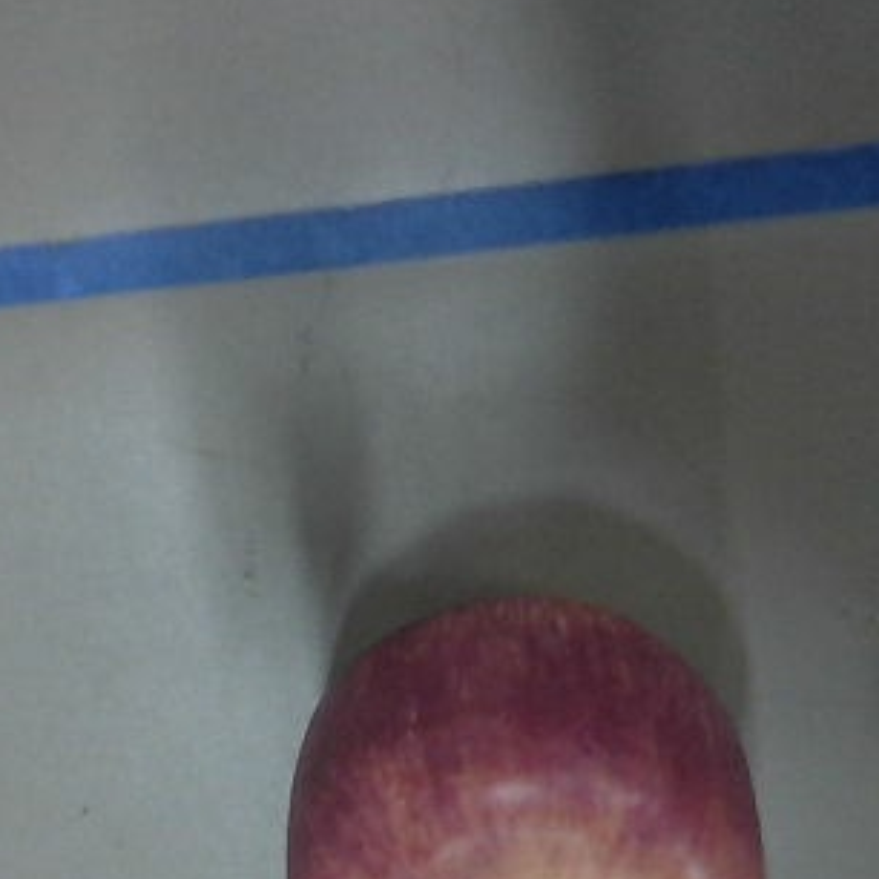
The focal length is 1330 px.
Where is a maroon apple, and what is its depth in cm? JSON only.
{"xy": [527, 877], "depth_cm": 17.4}
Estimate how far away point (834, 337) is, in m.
0.216
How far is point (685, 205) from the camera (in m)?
0.210
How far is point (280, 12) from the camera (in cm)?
20.8
